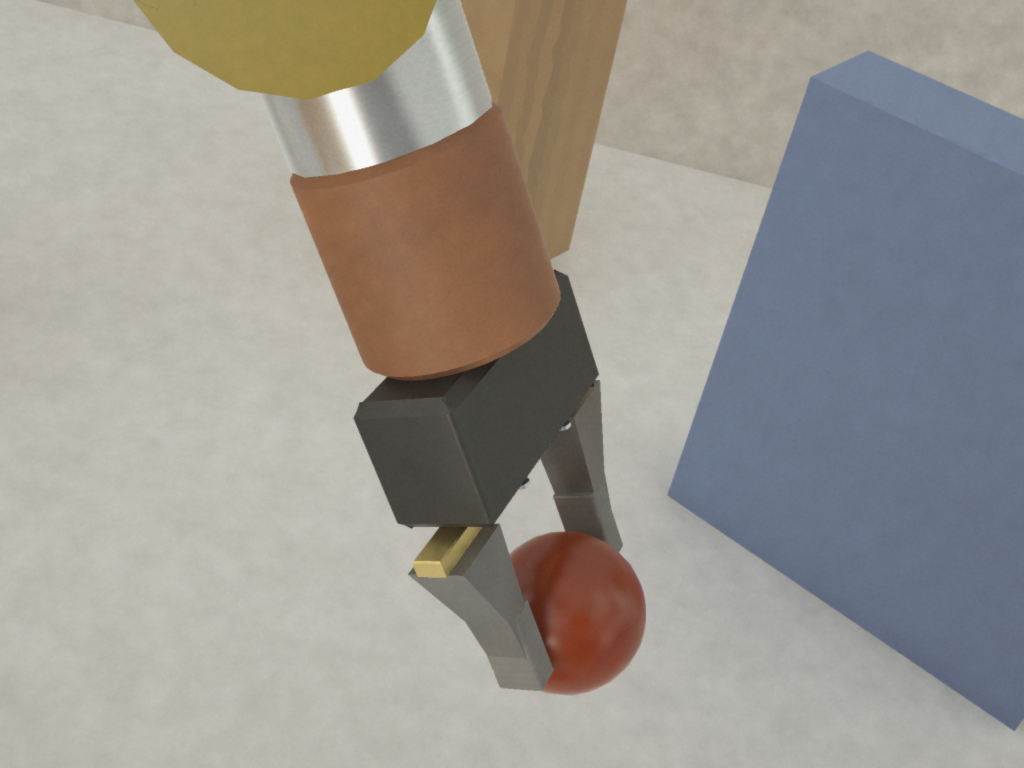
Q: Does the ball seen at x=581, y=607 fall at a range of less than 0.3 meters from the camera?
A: nope
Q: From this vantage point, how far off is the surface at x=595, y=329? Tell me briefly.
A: About 2.86 meters.
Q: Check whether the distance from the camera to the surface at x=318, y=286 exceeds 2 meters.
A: yep
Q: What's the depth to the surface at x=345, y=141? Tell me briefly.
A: Estimated at 0.33 meters.
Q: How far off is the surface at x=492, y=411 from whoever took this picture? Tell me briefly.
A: Somewhere near 0.36 meters.
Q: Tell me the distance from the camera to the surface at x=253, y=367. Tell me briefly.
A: About 2.54 meters.
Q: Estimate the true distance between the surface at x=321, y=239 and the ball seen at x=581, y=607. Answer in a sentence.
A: I get 0.15 meters.
